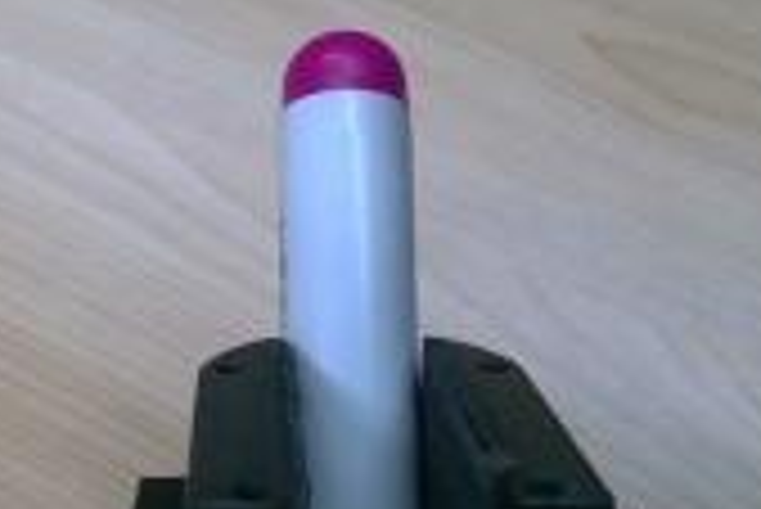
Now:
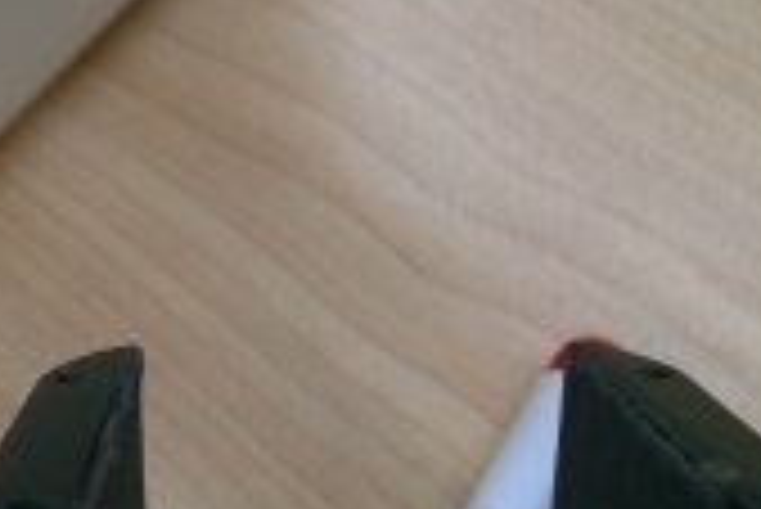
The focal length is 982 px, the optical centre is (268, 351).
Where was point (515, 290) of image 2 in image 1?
out of view
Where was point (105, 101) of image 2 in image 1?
out of view
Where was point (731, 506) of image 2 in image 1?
on the gripper
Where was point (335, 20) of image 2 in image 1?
out of view
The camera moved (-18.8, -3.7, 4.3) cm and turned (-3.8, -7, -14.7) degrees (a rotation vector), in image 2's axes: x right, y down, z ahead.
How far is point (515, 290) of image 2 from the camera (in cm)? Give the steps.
In image 1: out of view, so can't triangulate
Depth ≈ 17.6 cm
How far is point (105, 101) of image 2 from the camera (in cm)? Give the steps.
In image 1: out of view, so can't triangulate
Depth ≈ 19.6 cm
